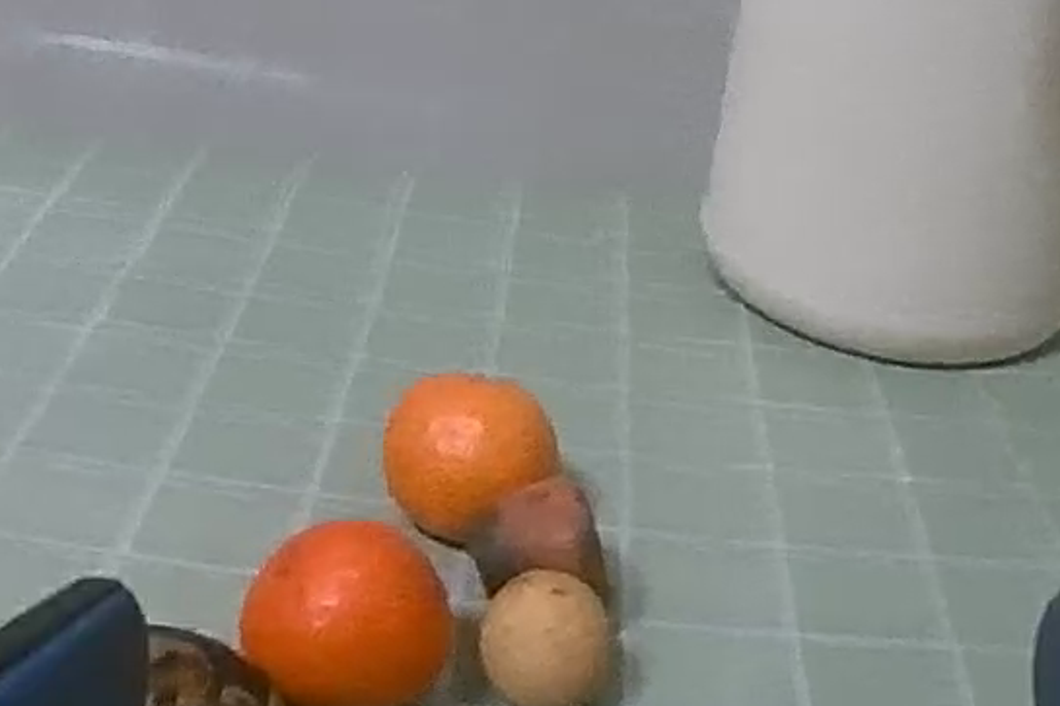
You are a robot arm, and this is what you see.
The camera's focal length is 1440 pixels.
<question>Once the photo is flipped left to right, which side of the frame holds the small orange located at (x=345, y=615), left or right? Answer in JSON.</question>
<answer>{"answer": "right"}</answer>
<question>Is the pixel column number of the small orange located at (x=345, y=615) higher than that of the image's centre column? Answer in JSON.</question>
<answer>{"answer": "no"}</answer>
